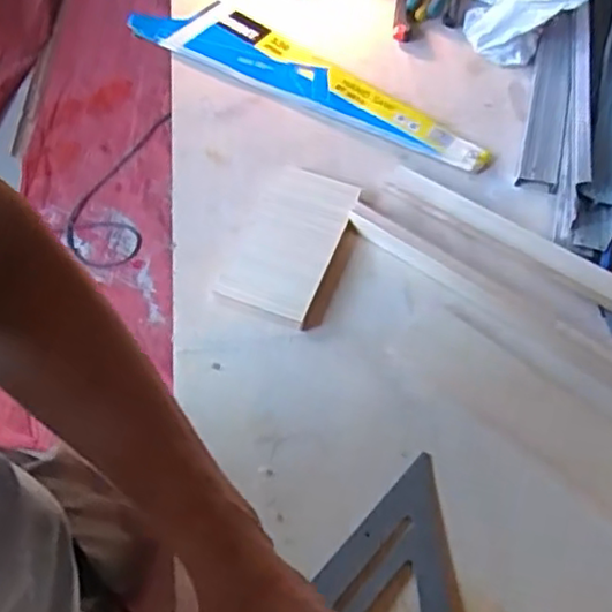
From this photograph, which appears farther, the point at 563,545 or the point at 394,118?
the point at 394,118

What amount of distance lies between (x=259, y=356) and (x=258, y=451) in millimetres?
105

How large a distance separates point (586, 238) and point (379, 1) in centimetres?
50.2

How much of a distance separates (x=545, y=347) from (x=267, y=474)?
32.5 cm

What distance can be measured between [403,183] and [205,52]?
35.0cm

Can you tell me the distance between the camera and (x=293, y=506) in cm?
75.2

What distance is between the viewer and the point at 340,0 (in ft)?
3.732

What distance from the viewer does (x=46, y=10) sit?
7.224 feet

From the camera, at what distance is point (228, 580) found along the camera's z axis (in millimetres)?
447

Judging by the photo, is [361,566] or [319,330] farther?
[319,330]

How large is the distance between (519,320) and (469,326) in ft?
0.177

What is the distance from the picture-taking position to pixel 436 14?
3.746 feet

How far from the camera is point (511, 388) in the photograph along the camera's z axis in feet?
2.651

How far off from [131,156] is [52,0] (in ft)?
2.269

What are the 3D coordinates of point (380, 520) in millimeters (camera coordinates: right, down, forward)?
(72, 205, 753)

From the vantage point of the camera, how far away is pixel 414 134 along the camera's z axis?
1005mm

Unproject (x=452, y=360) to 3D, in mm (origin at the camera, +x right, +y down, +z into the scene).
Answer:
(158, 58, 832)

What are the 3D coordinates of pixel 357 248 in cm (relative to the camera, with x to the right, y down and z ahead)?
(6.1, -6.9, 90.5)

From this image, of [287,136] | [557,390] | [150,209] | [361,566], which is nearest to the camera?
[361,566]

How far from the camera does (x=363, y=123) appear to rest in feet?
3.330

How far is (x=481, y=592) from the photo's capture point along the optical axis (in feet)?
2.342

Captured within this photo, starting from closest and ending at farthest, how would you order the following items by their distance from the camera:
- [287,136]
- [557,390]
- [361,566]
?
[361,566] → [557,390] → [287,136]

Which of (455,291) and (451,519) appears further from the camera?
(455,291)
